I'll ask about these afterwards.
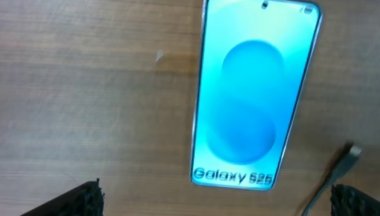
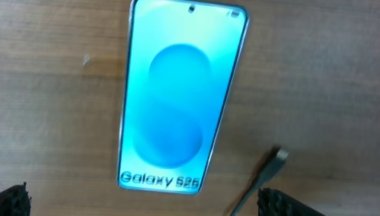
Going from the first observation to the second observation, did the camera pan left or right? right
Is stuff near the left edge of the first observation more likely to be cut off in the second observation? yes
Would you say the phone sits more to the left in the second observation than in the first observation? yes
